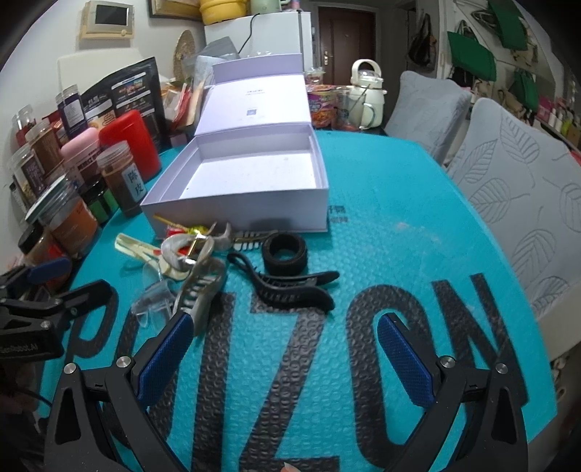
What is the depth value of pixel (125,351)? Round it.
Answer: I'd estimate 6in.
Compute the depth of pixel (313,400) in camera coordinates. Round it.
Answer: I'd say 5in.
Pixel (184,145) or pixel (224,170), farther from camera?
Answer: Pixel (184,145) sits farther back.
